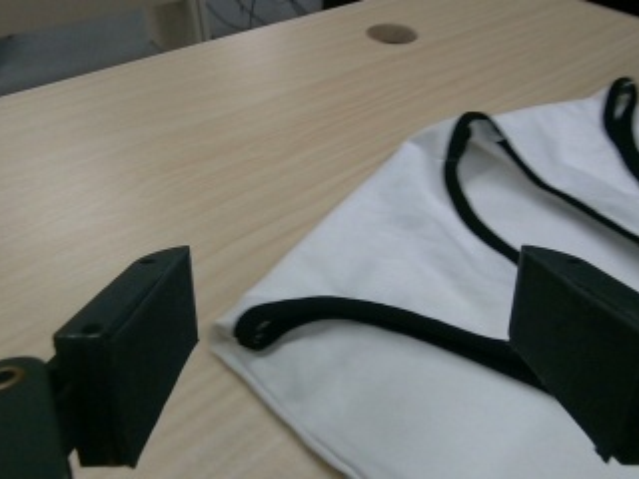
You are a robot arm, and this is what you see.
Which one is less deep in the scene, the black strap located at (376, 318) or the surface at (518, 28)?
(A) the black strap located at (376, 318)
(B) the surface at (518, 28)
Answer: (A)
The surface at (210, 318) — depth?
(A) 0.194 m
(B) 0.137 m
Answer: (A)
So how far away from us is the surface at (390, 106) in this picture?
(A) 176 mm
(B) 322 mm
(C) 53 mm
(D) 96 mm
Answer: (B)
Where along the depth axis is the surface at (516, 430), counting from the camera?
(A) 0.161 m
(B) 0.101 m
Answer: (A)
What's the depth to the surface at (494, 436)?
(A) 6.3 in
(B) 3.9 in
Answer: (A)
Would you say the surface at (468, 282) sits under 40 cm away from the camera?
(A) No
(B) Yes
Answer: (B)
